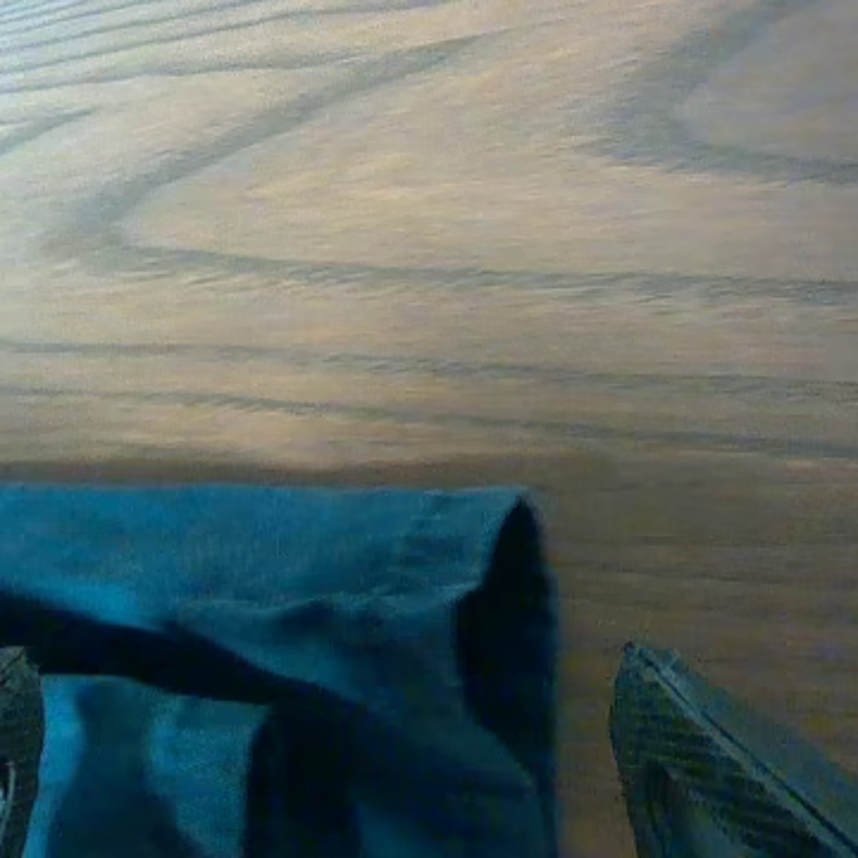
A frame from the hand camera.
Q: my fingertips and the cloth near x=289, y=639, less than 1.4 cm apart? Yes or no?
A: no
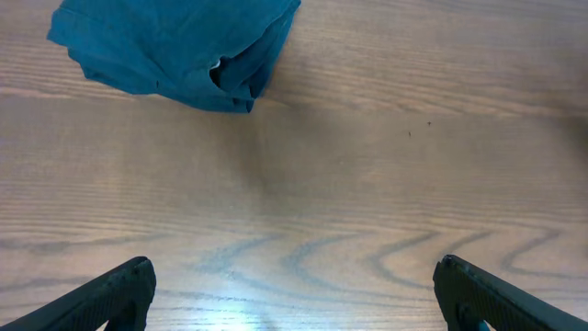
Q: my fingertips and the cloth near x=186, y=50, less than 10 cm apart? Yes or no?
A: no
